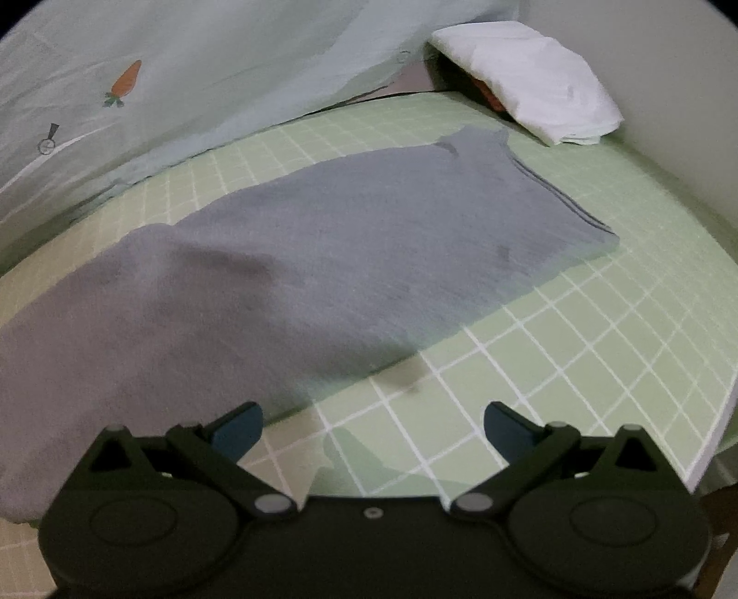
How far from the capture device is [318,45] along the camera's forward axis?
38.5 cm

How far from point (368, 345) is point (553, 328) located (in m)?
0.133

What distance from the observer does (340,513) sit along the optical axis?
0.054 m

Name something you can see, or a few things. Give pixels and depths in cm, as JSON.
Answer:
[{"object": "soft grey fleece trousers", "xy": [295, 258], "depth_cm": 27.0}]

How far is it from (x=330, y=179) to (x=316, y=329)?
201 mm

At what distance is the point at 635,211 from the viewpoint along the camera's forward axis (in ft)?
1.070

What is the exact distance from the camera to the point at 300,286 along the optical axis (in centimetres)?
25.1

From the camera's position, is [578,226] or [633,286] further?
[578,226]

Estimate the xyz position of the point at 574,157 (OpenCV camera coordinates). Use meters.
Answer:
(0.291, -0.241, 0.404)

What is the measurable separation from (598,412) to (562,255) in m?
0.148

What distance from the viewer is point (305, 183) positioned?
34.3cm

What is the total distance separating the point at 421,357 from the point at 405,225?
0.444 ft

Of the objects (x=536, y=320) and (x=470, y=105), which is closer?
(x=536, y=320)

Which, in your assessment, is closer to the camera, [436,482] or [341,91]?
[436,482]

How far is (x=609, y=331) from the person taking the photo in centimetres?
22.1

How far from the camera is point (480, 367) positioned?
0.686 feet

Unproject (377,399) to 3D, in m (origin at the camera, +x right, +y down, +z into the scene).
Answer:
(0.000, 0.046, 0.198)

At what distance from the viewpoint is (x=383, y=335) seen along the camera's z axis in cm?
22.4
